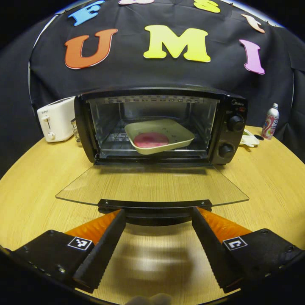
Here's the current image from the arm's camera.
[request] What's the camera's distance to the oven @ column 230, row 110, in centimeters?
[reply] That's 22.2 centimetres.
[request] Say the depth of the spot at pixel column 65, row 147. (in centimeters)
[reply] 42.9 centimetres or so.
[request] Compare the depth of the spot at pixel column 170, row 246 and the spot at pixel column 229, row 200. Which is farther?
[reply] Farther: the spot at pixel column 229, row 200
[request] the spot at pixel column 81, row 213 or the spot at pixel column 82, row 87 nearer to camera
[reply] the spot at pixel column 81, row 213
[request] So how far away from us is the spot at pixel column 89, row 89 in this picture, in centimeters?
[reply] Roughly 60.9 centimetres.
[request] Could you estimate how far the spot at pixel column 132, row 146 is from the camera, in centimeters?
[reply] 32.8 centimetres, roughly.
